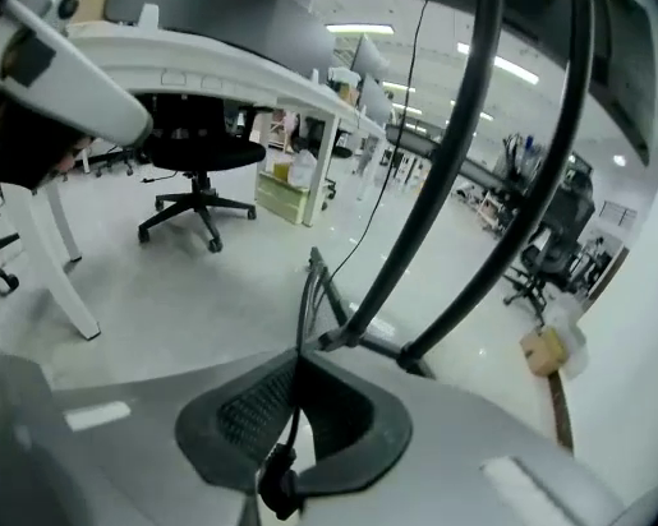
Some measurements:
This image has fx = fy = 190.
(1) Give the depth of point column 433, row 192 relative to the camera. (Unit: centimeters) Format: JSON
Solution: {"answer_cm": 31.2}
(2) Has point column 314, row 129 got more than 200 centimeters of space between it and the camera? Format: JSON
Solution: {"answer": false}
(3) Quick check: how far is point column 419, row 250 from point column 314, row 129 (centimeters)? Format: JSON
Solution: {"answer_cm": 127.1}
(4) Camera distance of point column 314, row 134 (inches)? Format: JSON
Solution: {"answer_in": 54.7}
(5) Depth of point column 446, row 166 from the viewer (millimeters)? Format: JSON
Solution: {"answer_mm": 284}
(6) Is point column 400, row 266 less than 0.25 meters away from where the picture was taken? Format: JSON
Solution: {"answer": false}
